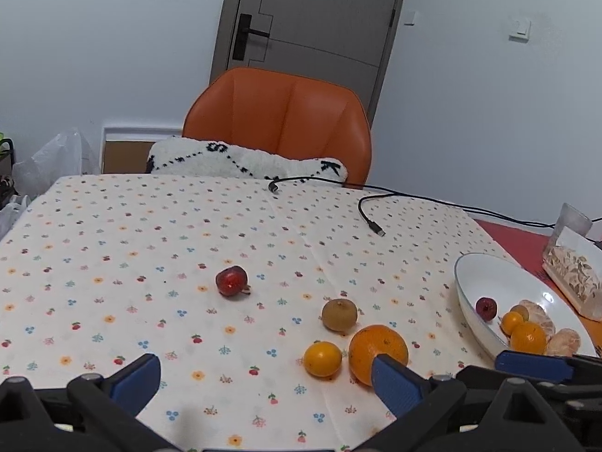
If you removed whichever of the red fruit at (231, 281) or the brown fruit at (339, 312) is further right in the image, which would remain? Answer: The red fruit
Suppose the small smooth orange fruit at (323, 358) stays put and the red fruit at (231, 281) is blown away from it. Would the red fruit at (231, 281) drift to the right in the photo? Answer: No
